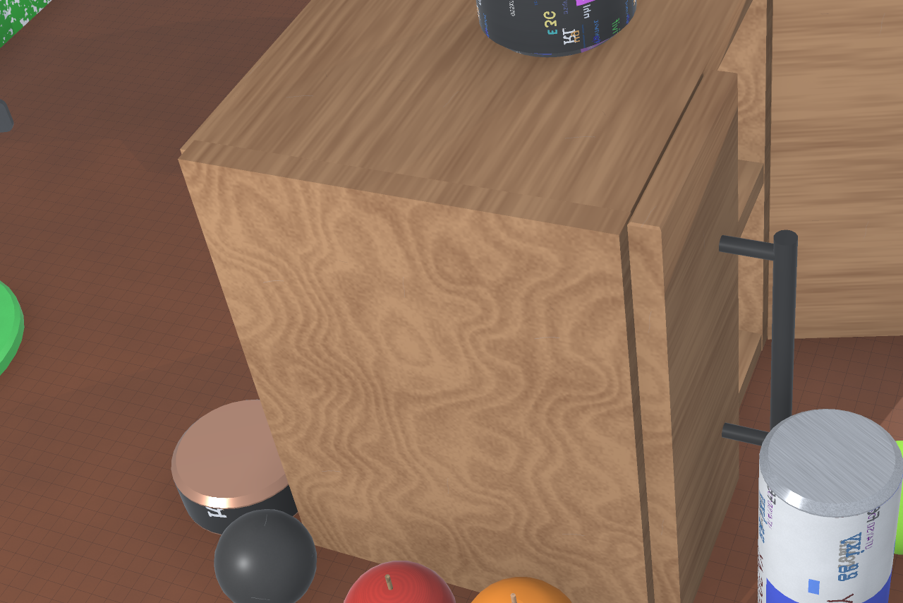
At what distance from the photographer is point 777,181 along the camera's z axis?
800mm

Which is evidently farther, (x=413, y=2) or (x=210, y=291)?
(x=210, y=291)

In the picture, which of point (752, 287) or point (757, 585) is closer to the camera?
point (757, 585)

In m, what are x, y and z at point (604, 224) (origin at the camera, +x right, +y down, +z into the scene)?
(0.061, -0.030, 0.557)

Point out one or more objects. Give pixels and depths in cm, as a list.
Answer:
- ball (265,558): 75.4 cm

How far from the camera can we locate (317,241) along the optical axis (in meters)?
0.63

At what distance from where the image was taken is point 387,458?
2.386 ft

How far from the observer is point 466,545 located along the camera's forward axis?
0.75m

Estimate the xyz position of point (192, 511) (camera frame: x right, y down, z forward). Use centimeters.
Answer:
(-15.3, 12.4, 83.0)

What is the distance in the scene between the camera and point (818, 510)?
0.64m

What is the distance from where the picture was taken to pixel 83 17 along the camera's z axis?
1.32 meters

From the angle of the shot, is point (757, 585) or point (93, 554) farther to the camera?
point (93, 554)

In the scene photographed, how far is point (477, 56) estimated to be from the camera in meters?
0.66

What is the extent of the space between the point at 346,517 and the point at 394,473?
65 millimetres

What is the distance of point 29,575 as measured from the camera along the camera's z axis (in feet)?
2.74

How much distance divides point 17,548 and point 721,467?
42.3cm

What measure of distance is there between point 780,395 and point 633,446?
10.3cm

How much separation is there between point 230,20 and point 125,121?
0.524ft
